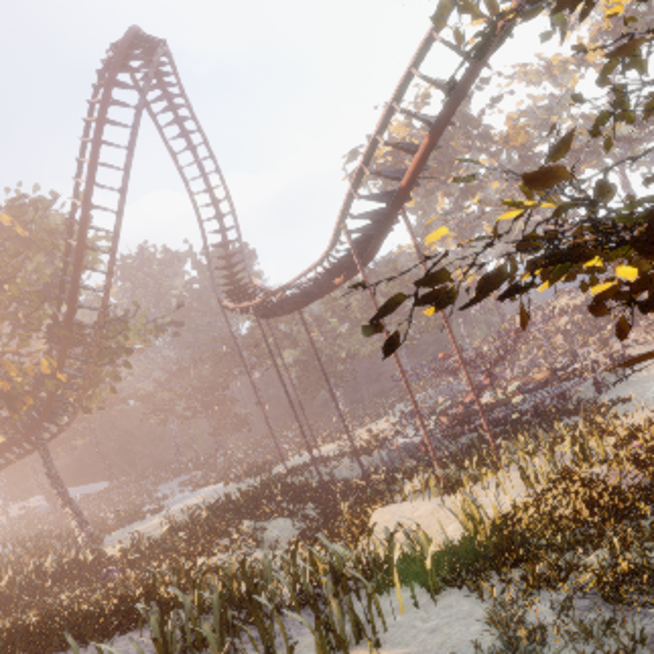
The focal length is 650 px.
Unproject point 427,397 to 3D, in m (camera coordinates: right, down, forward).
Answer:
(9.75, 6.96, 60.96)

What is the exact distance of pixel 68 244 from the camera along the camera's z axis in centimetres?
3025

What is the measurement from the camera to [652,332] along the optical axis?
46264mm

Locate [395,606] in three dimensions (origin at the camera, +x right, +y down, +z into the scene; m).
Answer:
(1.03, 4.20, 9.30)

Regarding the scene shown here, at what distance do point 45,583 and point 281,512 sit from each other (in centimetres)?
912

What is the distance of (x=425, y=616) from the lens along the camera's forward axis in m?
8.42

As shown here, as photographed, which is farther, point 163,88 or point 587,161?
point 587,161

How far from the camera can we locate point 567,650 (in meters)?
6.19

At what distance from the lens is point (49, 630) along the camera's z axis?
14499mm

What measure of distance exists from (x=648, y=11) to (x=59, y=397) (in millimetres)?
59654

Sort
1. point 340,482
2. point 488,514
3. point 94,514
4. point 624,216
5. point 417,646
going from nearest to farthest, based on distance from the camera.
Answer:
point 624,216
point 417,646
point 488,514
point 340,482
point 94,514

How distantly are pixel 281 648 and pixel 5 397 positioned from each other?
25.2 meters

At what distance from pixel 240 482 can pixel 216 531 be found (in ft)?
71.8

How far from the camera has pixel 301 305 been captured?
28.6 metres

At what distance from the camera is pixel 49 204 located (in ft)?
114

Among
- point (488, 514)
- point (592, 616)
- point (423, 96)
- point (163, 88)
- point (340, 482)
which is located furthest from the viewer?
point (423, 96)

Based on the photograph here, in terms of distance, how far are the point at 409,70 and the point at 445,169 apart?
40.6m

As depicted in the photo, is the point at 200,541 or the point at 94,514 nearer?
the point at 200,541

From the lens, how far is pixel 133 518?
47.2 metres

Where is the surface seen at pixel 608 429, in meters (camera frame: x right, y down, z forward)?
(9.35, 3.47, 20.64)

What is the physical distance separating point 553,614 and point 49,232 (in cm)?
3136

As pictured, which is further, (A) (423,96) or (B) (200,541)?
(A) (423,96)

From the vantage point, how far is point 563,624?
6.33 m
